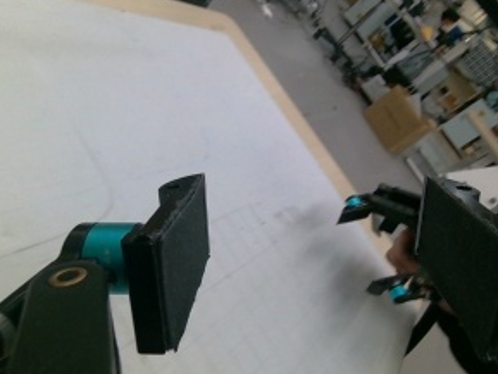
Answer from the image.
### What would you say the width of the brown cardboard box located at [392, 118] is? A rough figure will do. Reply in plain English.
Approximately 13 in.

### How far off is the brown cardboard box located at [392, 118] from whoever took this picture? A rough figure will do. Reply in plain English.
It's 122 in away.

